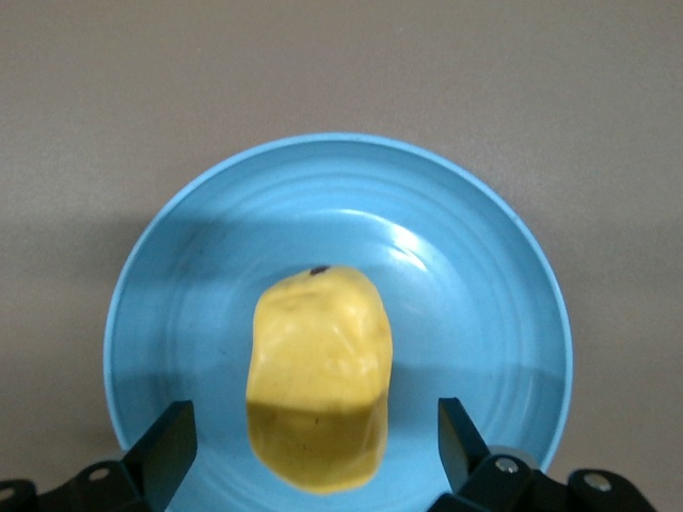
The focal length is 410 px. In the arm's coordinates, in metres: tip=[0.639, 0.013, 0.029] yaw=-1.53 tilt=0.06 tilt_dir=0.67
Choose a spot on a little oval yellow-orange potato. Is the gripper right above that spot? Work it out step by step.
Little oval yellow-orange potato: pixel (321, 352)
Spot straight below the gripper: (316, 407)
Offset right in the image ≈ 0.003 m
Offset up in the image ≈ 0.028 m
Image right, in the arm's axes = (cos(yaw), sin(yaw)) = (cos(-1.53), sin(-1.53)) = (0.041, -0.999)
Image up, in the arm's axes = (-sin(yaw), cos(yaw)) = (0.999, 0.041)
Move = offset right × image right + offset up × image up = 0.003 × (0.041, -0.999) + 0.028 × (0.999, 0.041) = (0.028, -0.002) m
Goal = tip + move = (0.639, 0.013) + (0.028, -0.002) = (0.667, 0.011) m
Length of the move = √(0.028² + (-0.002)²) = 0.028 m
Lined up (within 0.02 m)? 0.028 ≥ 0.02, so no
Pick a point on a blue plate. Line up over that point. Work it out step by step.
Blue plate: pixel (376, 205)
Spot straight below the gripper: (316, 407)
Offset right in the image ≈ 0.025 m
Offset up in the image ≈ 0.081 m
Image right, in the arm's axes = (cos(yaw), sin(yaw)) = (cos(-1.53), sin(-1.53)) = (0.041, -0.999)
Image up, in the arm's axes = (-sin(yaw), cos(yaw)) = (0.999, 0.041)
Move = offset right × image right + offset up × image up = 0.025 × (0.041, -0.999) + 0.081 × (0.999, 0.041) = (0.082, -0.022) m
Goal = tip + move = (0.639, 0.013) + (0.082, -0.022) = (0.721, -0.009) m
Length of the move = √(0.082² + (-0.022)²) = 0.085 m
Lined up already (within 0.02 m)? 0.085 ≥ 0.02, so no
